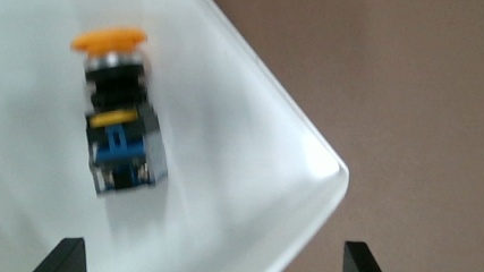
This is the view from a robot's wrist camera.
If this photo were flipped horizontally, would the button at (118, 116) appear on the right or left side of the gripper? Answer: right
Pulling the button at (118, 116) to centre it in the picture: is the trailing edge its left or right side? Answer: left
